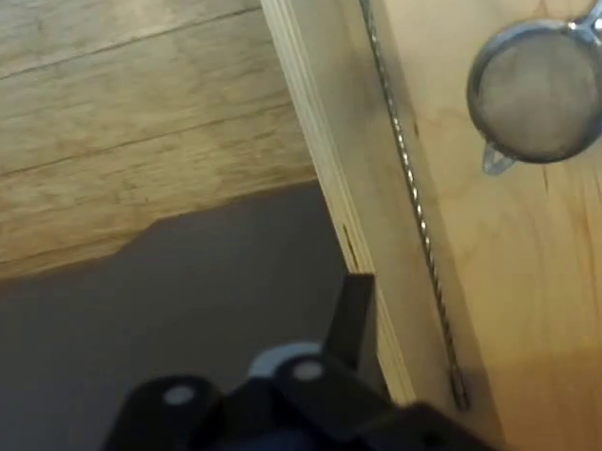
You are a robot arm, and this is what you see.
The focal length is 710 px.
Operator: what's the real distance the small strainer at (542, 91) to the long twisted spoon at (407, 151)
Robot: 7.9 cm
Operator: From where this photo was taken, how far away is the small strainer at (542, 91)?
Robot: 35.3 cm
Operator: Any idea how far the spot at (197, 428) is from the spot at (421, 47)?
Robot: 29.5 cm
